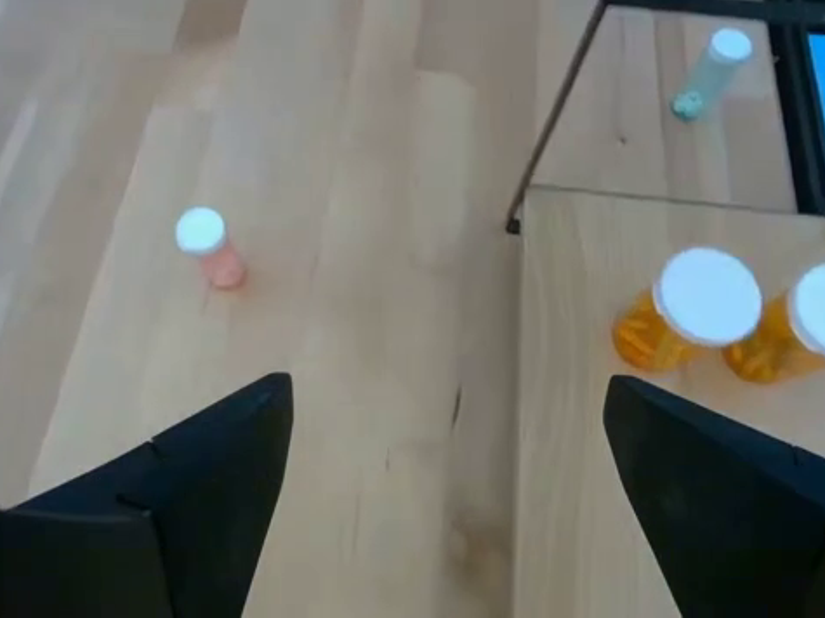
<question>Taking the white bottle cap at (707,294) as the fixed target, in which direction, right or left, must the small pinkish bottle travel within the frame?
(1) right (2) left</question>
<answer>(1)</answer>
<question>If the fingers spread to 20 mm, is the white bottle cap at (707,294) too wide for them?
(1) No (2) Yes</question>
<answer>(2)</answer>
